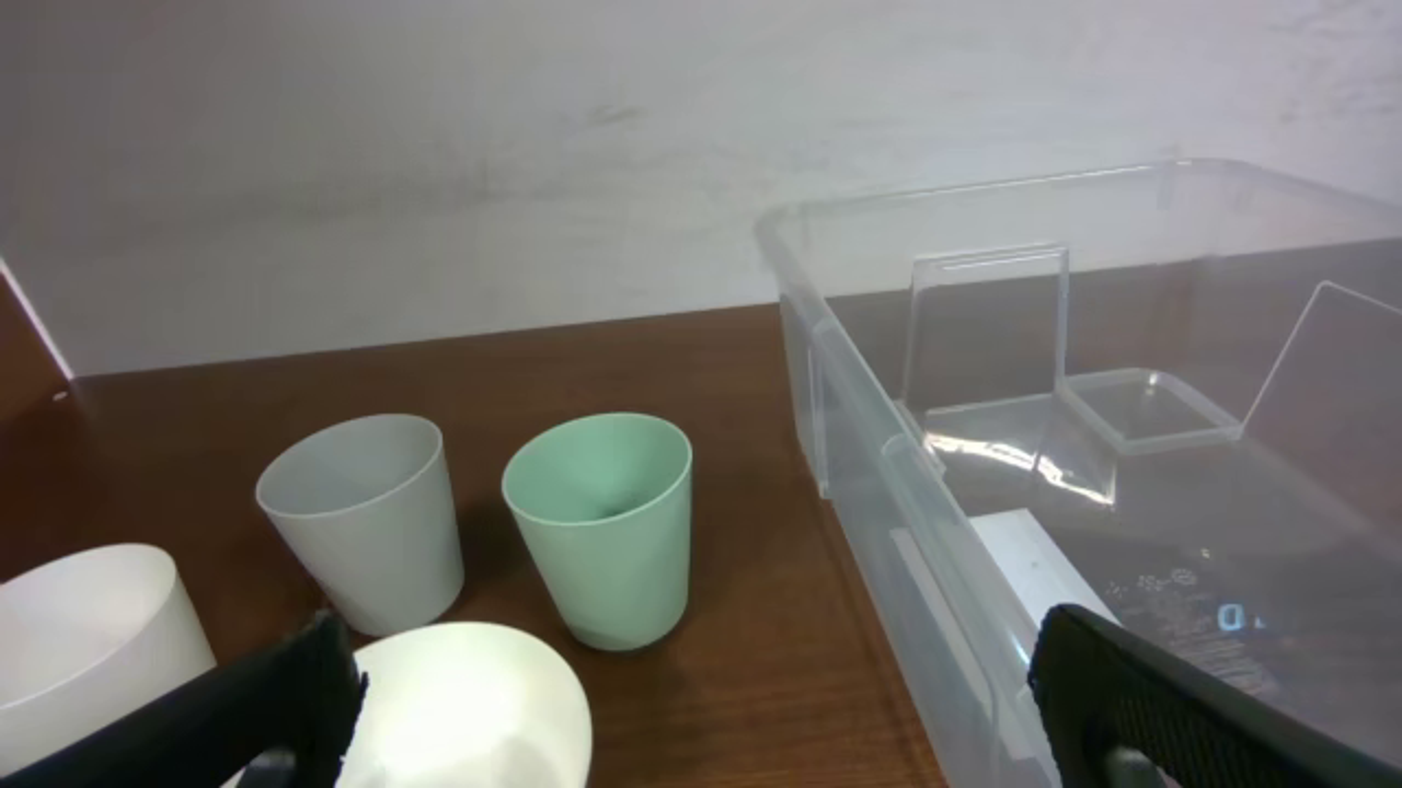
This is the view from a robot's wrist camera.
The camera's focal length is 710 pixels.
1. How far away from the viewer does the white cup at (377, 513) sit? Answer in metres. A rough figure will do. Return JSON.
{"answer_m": 0.29}
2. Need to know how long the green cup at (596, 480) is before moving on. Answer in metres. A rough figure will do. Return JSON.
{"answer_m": 0.10}
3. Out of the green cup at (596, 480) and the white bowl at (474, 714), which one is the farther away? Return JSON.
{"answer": "green cup"}
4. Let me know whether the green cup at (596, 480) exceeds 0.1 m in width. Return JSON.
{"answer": false}
